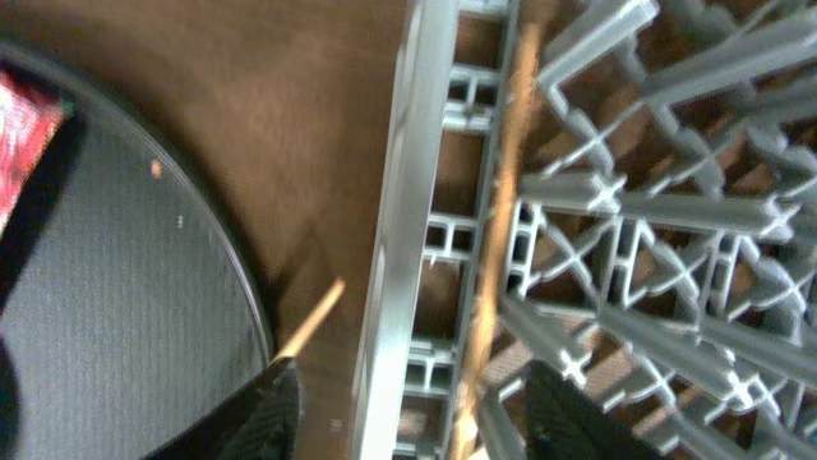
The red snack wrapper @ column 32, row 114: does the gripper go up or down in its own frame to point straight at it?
up
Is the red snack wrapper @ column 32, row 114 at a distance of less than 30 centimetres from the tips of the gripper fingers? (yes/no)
yes
